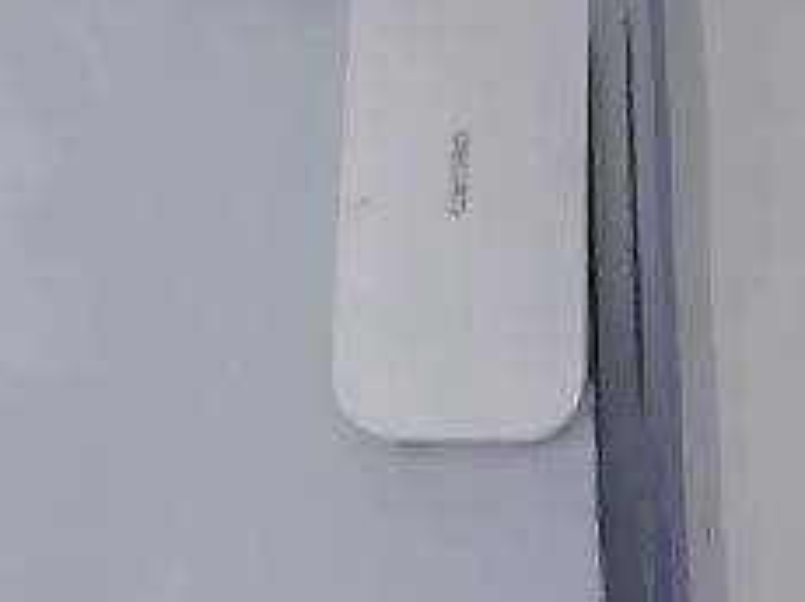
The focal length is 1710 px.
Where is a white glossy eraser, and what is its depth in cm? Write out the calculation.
Location: (463, 313)
Opposite edges: (341, 199), (586, 199)
Apparent span = 586 - 341 = 245 px
Real span ≈ 6.1 cm
Distance = focal length × real span / apparent span = 1710 × 6.1 / 245 = 42.6 cm
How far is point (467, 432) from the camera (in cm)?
41.4
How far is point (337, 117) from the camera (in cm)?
47.5
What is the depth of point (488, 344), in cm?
41.5
